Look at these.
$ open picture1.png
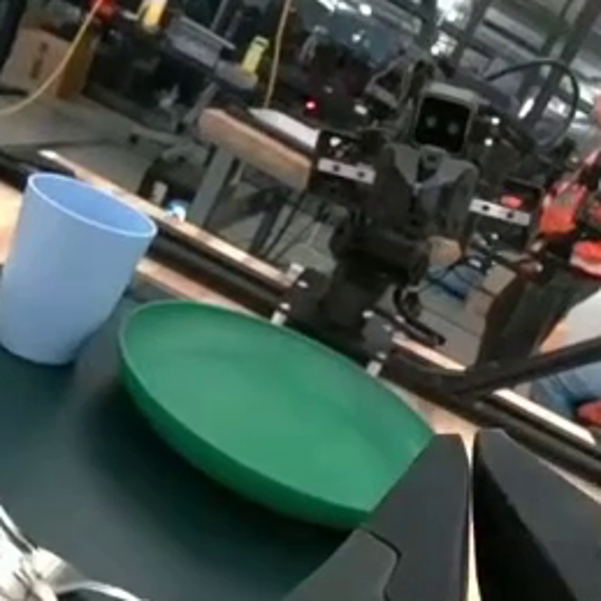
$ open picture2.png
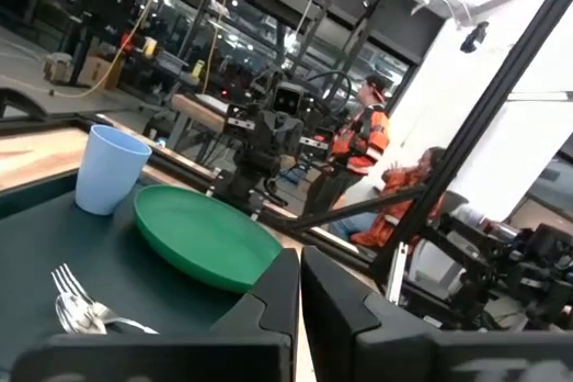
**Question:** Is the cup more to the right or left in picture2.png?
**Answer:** left

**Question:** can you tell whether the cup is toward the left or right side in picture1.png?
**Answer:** left

